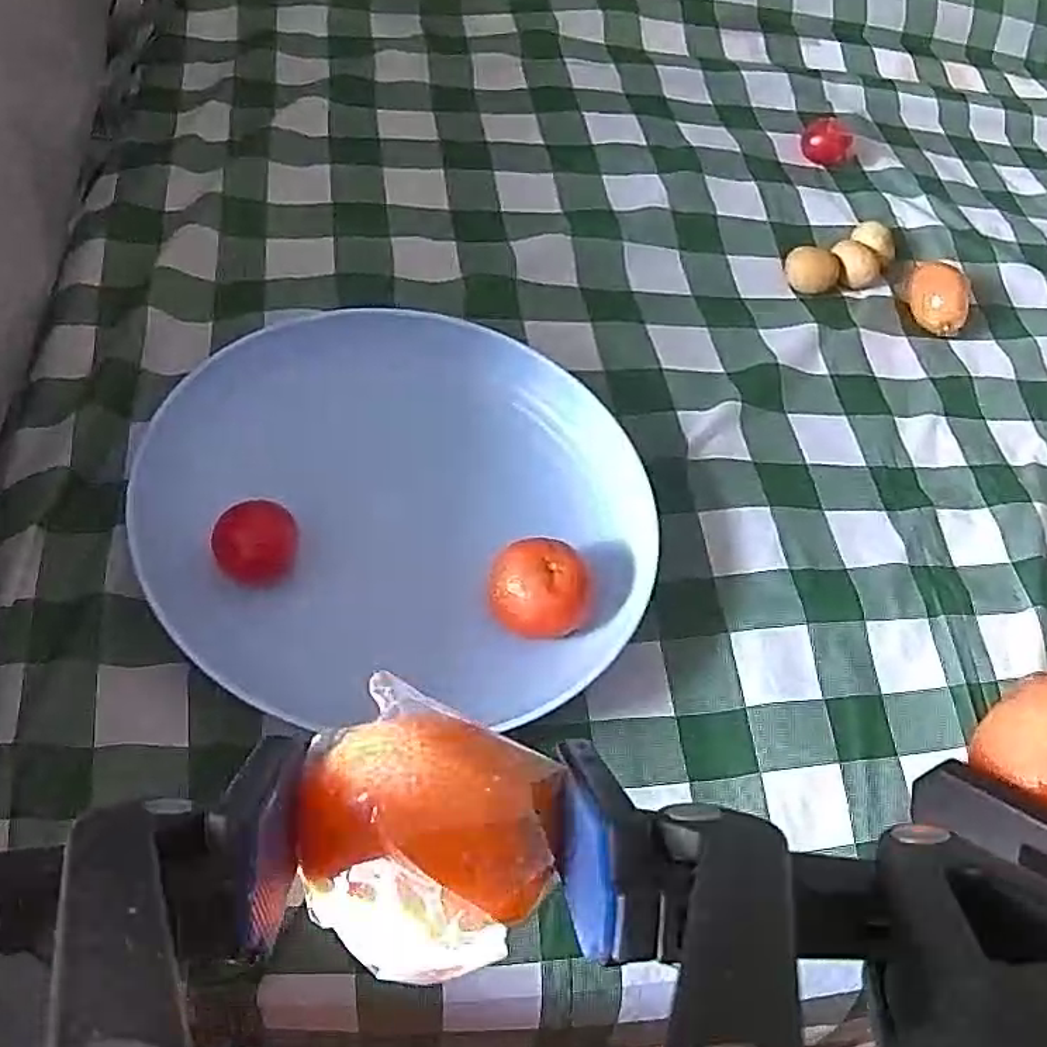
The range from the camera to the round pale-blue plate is 421 millimeters.
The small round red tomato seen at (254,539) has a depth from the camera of 366 millimeters.
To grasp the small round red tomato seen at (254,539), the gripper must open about 31 millimeters.
